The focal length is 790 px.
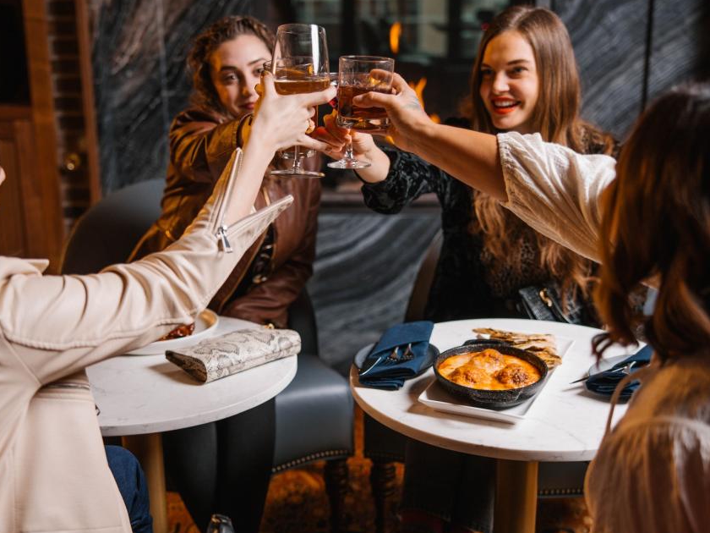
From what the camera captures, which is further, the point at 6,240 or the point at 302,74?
the point at 6,240

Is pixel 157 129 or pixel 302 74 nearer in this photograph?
pixel 302 74

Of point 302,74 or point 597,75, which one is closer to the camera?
point 302,74

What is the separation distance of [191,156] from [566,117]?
3.34 feet

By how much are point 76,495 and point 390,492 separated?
4.27 ft

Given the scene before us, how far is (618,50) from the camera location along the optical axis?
3185mm

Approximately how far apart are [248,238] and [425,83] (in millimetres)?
2567

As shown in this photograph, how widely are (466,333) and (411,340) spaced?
0.27 m

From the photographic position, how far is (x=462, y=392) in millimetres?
1407

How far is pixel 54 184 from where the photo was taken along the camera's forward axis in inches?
129

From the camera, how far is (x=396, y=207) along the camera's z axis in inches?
83.2

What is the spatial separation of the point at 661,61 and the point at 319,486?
2.11m

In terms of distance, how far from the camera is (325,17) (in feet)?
11.2

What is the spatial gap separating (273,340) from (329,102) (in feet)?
1.71

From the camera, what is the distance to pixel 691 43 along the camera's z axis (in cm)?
317

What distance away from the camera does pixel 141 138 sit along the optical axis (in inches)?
130

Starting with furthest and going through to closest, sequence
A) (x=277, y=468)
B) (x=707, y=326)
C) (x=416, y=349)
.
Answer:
1. (x=277, y=468)
2. (x=416, y=349)
3. (x=707, y=326)

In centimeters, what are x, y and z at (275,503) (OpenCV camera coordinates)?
(-25, 75, 245)

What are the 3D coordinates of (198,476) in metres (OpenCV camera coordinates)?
(-0.38, 0.51, 1.87)

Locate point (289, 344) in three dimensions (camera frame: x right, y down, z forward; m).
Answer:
(-0.14, 0.17, 1.67)

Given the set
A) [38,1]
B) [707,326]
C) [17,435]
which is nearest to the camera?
[707,326]

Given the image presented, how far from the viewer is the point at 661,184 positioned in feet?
2.68

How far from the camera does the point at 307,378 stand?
6.88ft
